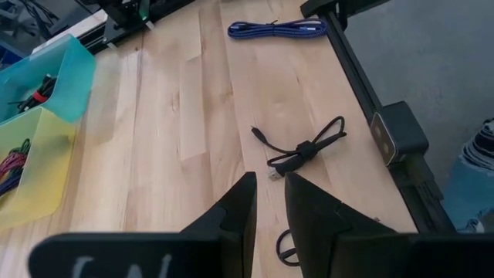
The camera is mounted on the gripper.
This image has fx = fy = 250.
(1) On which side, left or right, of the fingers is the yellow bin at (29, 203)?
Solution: Hmm, left.
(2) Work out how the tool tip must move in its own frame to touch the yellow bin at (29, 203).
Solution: It's 337 millimetres to the left, 157 millimetres down and 217 millimetres forward in the gripper's frame.
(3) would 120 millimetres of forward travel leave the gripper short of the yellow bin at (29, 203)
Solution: yes
